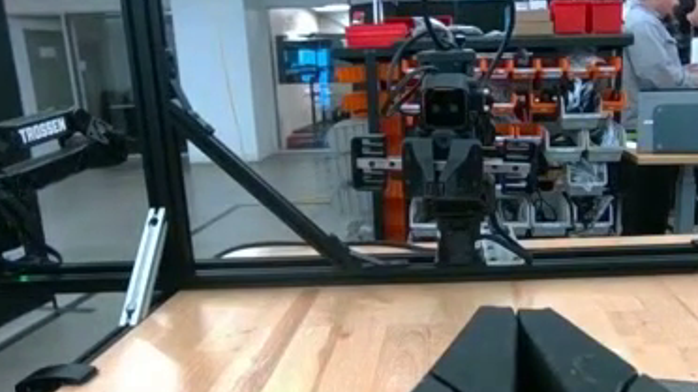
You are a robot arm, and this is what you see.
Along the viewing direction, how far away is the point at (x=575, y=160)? The point at (x=575, y=160) sits 6.5 ft from the camera.
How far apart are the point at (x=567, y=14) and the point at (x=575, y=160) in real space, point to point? The point at (x=567, y=14) and the point at (x=575, y=160) are 1.7 ft apart.
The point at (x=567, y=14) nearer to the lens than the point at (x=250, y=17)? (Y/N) Y
